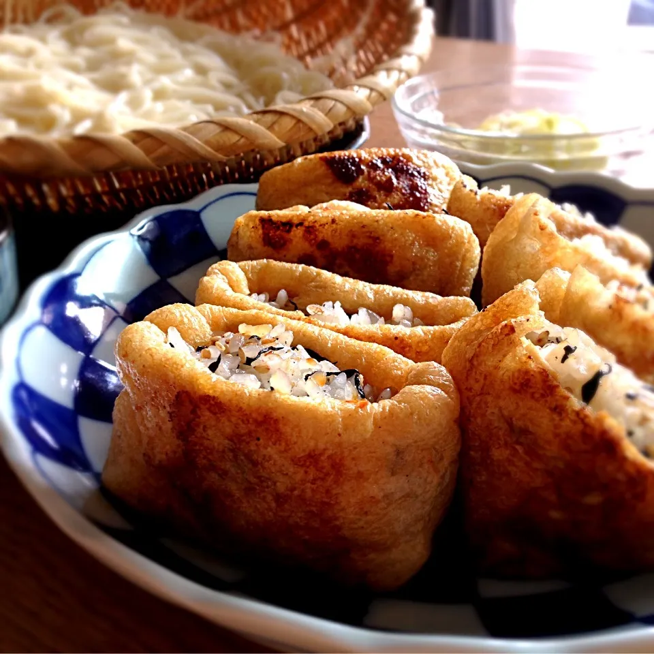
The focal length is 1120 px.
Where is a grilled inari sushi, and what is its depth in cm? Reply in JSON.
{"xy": [285, 441], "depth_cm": 22.5}
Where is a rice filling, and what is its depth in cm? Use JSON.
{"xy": [276, 364], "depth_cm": 24.0}
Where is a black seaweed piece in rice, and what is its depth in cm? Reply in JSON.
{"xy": [594, 383], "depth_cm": 22.0}
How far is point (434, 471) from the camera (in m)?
0.233
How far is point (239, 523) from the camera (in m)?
0.239
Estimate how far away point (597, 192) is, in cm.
32.5
